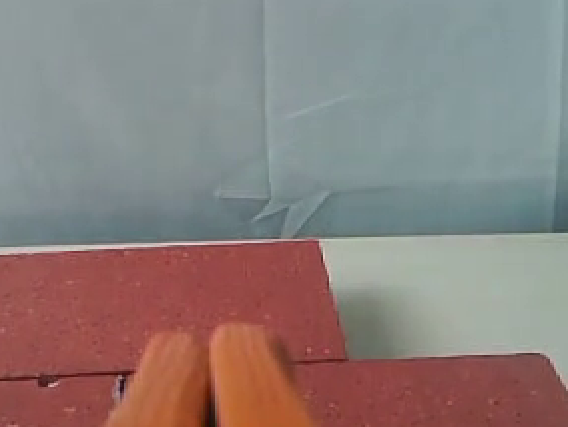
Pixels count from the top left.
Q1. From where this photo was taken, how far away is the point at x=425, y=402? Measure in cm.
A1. ~53.1 cm.

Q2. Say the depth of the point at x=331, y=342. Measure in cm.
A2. ~57.0 cm.

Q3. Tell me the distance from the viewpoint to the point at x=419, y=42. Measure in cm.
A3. ~69.8 cm.

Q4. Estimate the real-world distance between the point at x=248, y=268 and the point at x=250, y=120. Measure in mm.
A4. ~144 mm.

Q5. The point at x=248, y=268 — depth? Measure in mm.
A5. ~624 mm.

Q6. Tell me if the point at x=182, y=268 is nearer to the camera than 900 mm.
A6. Yes.

